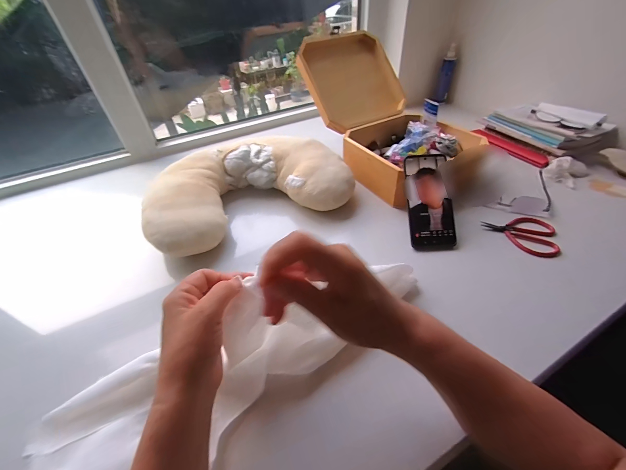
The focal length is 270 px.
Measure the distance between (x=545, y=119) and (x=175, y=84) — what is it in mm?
1496

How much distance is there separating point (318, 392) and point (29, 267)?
126.0 cm

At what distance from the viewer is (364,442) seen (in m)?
0.343

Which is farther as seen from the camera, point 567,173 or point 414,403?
point 567,173

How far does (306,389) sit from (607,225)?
2.323 ft

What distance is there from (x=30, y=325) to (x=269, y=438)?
1255 millimetres

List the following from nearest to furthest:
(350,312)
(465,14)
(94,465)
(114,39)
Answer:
(350,312) < (94,465) < (465,14) < (114,39)

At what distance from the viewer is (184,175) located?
20.76 inches

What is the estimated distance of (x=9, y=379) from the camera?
95.6 centimetres

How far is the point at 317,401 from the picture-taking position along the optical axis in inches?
13.61

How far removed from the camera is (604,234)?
58.2 cm

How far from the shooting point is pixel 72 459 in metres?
0.254

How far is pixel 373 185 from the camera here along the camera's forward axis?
57.3cm

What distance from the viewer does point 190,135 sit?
2.816 ft

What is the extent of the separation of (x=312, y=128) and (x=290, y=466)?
0.844 metres

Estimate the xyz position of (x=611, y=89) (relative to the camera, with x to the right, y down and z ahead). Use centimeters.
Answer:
(66.5, -32.4, 60.9)

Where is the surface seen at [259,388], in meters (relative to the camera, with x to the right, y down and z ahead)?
(-0.062, 0.176, 0.314)

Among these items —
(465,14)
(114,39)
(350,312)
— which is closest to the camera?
(350,312)

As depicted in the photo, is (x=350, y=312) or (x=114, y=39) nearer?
(x=350, y=312)

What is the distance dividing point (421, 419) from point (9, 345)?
137.3 centimetres

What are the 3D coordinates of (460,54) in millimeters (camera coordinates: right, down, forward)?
(482, -588, 892)

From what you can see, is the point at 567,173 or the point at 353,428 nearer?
the point at 353,428

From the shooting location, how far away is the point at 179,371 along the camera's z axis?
212 mm
